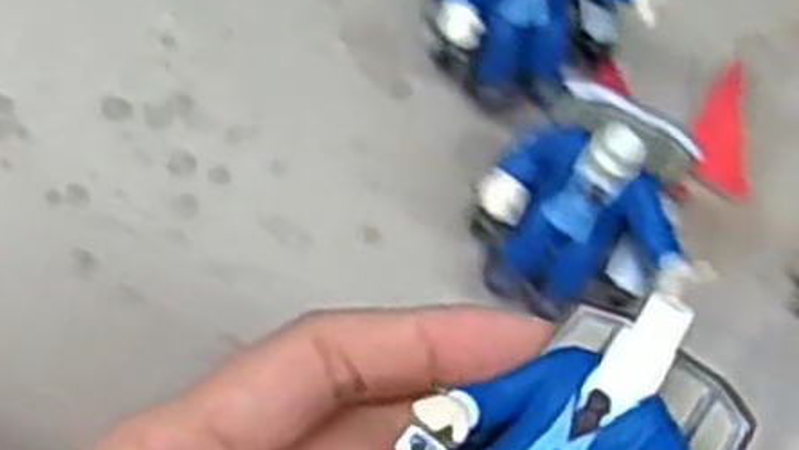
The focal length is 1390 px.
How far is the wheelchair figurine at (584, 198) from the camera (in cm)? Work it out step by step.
Opposite edges: (573, 80), (573, 308)
Real span ~ 5.6 cm
Span in the image = 308 - 80 = 228 px
Depth = focal length * real span / span in the image = 1390 * 5.6 / 228 = 34.1 cm
